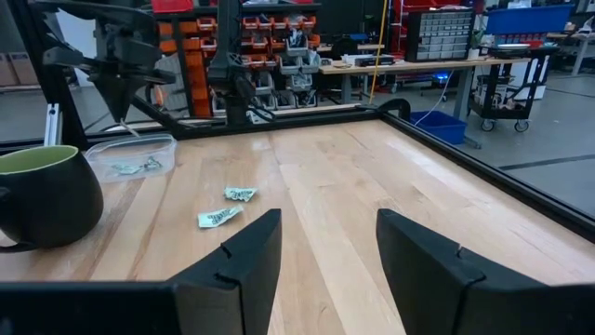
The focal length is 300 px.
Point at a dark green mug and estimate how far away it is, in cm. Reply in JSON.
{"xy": [50, 189], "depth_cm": 32.3}
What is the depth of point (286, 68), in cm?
221.8
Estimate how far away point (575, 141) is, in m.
2.68
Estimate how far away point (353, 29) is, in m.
3.86
